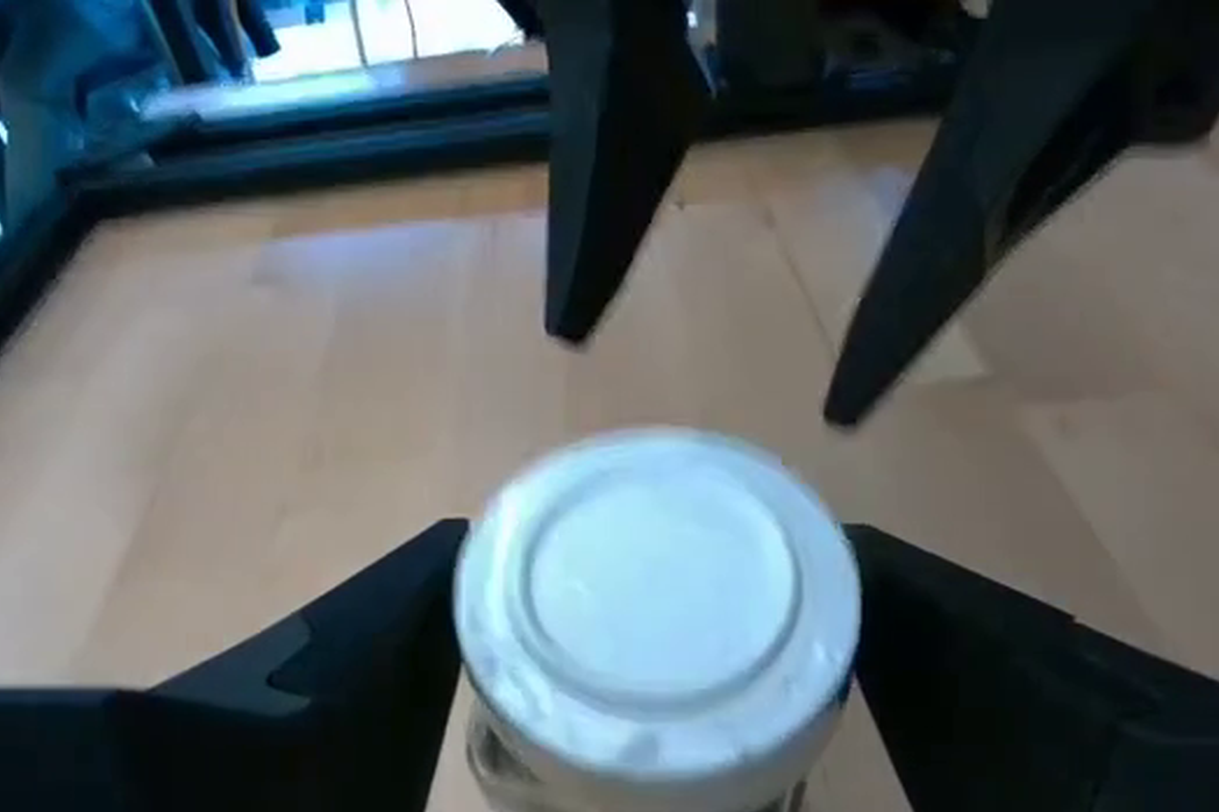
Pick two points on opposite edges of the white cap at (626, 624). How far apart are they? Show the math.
True span ≈ 4.3 cm
Opposite edges: (457, 624), (857, 624)
Span in the image = 857 - 457 = 400 px
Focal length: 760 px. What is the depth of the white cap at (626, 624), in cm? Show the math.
Depth = focal length · true span / span in the image = 760 · 4.3 / 400 = 8.2 cm
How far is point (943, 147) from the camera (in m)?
0.113
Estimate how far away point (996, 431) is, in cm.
23.3
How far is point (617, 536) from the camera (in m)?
0.087
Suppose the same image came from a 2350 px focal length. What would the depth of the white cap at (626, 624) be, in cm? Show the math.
Depth = focal length · true span / span in the image = 2350 · 4.3 / 400 = 25.3 cm
